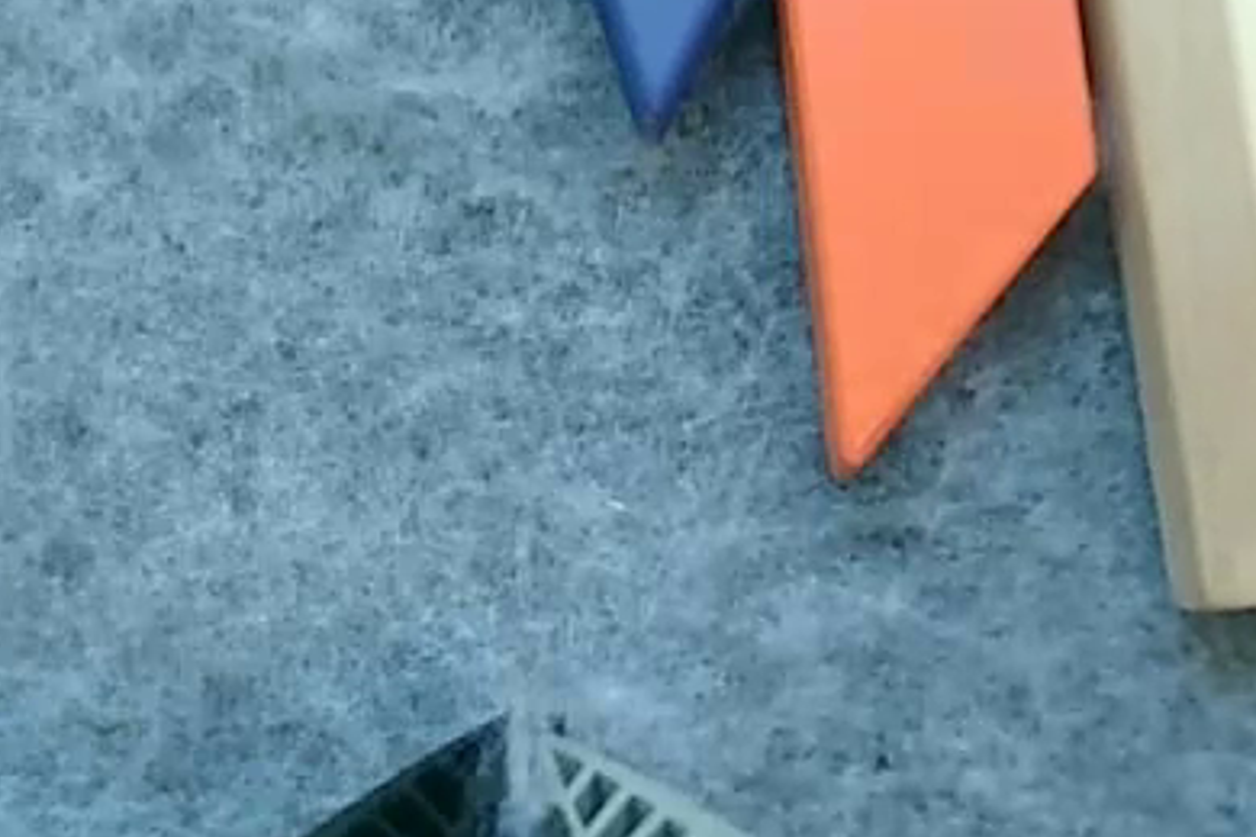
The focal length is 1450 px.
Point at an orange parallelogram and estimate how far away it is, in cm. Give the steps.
Position in the image: (938, 94)
Endpoints: (795, 134), (1089, 102)
Size in pixels = sqrt((1089 - 795)^2 + (134 - 102)^2) = 296 px
True size ≈ 2.5 cm
Depth = focal length * true size / size in pixels = 1450 * 2.5 / 296 = 12.2 cm
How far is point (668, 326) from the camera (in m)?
0.132
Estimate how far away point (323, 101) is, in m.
0.135
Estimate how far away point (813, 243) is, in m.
0.125
